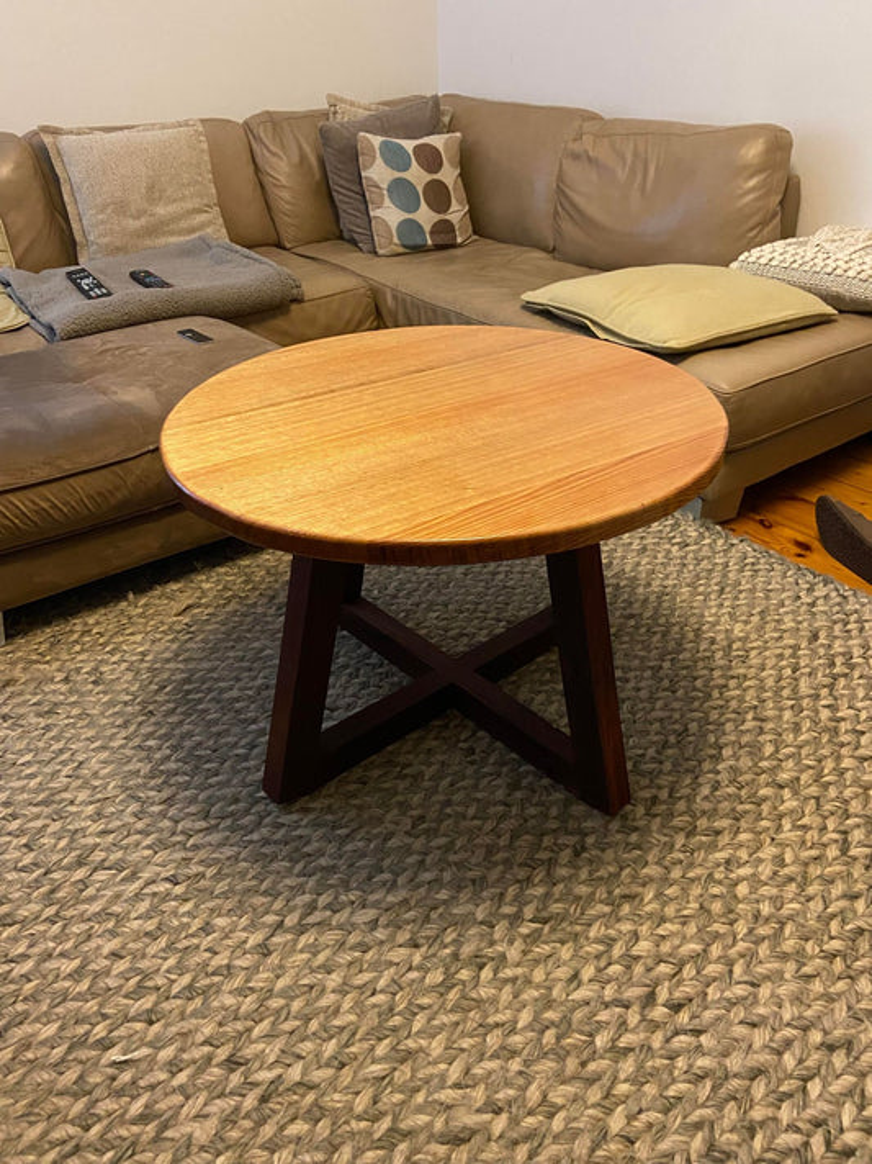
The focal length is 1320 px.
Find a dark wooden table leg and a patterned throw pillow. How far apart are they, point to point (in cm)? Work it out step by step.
Dark wooden table leg: at (588, 676), depth ≈ 177.6 cm
Patterned throw pillow: at (414, 192), depth ≈ 323.2 cm
Offset in the image plane ≈ 110.9 cm
Depth offset = 323.2 - 177.6 = 145.6 cm
Straight-line distance = √(offset in the image plane² + depth offset²) = √(110.9² + 145.6²) = 183.0 cm
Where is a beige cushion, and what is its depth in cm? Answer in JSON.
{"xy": [681, 306], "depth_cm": 244.2}
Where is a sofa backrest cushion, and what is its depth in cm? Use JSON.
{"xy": [669, 192], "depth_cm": 284.3}
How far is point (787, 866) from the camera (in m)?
1.78
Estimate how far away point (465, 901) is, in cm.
175.0
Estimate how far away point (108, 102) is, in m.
3.24
